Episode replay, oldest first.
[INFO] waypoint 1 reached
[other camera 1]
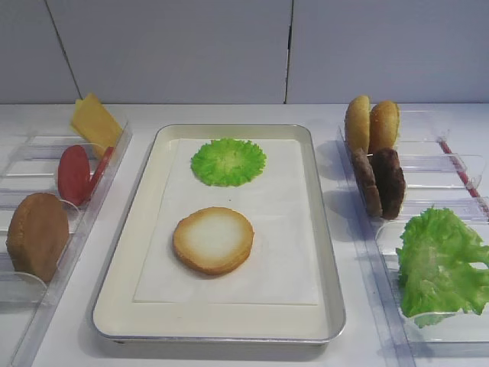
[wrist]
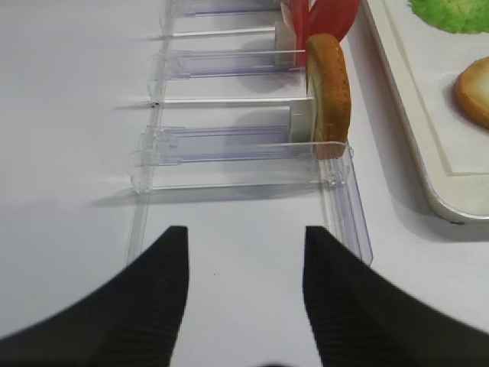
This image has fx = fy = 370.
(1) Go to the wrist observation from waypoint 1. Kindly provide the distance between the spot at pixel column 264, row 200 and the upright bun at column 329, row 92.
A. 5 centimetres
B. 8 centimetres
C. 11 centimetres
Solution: C.
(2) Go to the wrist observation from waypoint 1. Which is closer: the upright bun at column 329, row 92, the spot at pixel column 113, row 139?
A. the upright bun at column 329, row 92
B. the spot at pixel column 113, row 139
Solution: A.
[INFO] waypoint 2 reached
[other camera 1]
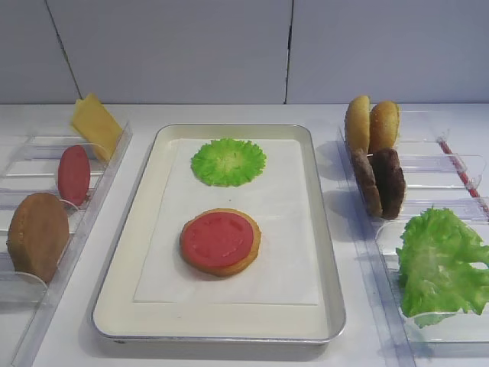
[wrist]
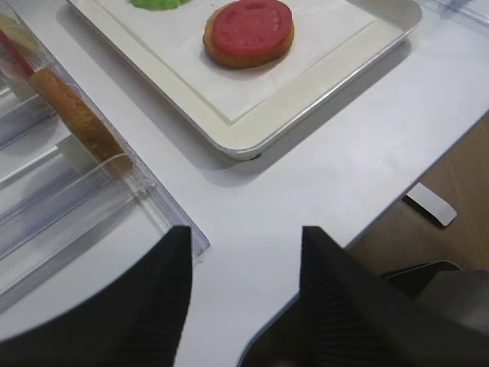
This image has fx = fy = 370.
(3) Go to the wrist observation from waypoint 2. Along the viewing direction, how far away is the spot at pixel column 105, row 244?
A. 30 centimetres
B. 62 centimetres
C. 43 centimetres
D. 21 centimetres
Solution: A.
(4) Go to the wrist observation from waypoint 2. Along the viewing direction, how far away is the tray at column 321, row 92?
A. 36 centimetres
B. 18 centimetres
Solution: A.
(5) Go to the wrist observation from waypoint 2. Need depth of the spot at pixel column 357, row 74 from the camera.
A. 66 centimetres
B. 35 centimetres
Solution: B.
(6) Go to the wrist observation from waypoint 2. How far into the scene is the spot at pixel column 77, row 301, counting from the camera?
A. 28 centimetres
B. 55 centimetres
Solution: A.
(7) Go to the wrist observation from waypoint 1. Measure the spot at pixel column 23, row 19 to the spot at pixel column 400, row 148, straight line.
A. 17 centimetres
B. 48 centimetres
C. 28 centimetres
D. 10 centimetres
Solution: B.
